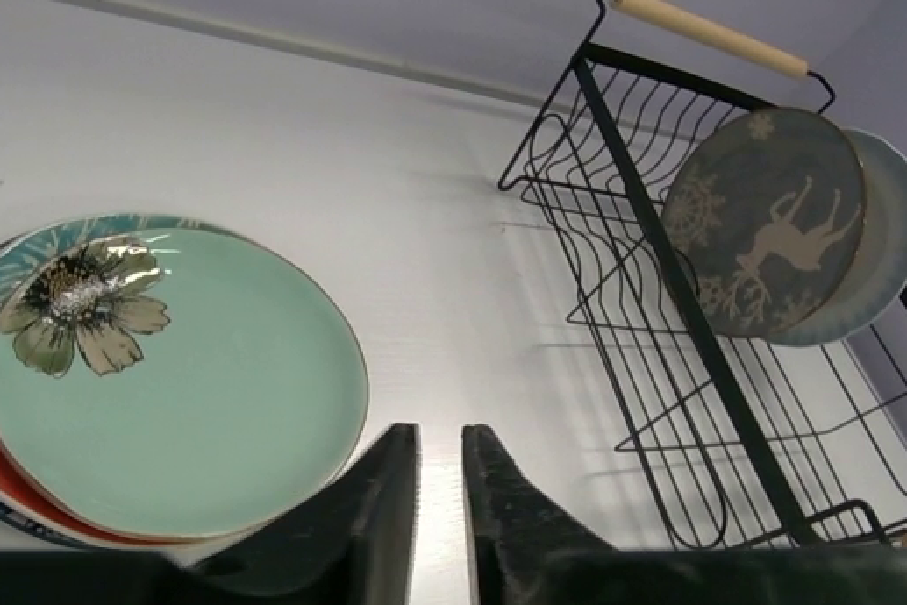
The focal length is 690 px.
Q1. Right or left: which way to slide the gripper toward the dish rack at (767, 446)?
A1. right

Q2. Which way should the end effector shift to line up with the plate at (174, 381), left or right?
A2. left

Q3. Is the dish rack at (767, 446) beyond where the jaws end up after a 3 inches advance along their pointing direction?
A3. yep

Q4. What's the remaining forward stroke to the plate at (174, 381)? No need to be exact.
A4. 0.16 metres

